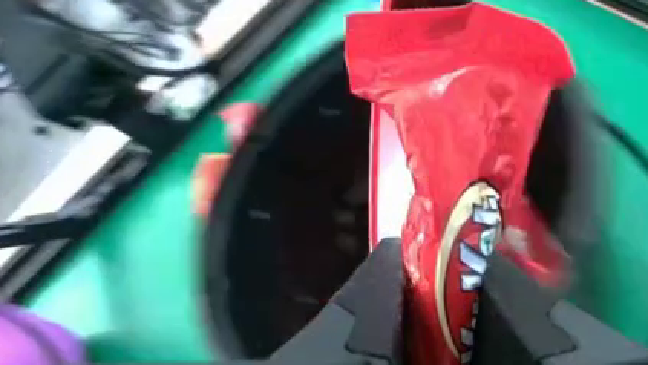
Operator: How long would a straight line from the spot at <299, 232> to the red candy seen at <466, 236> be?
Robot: Measured in 3D, the distance from the spot at <299, 232> to the red candy seen at <466, 236> is 7.9 inches.
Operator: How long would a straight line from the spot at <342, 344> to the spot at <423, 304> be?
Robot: Measured in 3D, the distance from the spot at <342, 344> to the spot at <423, 304> is 1.0 inches.
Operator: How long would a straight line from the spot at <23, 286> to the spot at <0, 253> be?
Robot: Measured in 3D, the distance from the spot at <23, 286> to the spot at <0, 253> is 3.0 inches.
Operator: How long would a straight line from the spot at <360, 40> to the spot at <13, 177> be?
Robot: Measured in 3D, the distance from the spot at <360, 40> to the spot at <13, 177> is 134.9 inches.
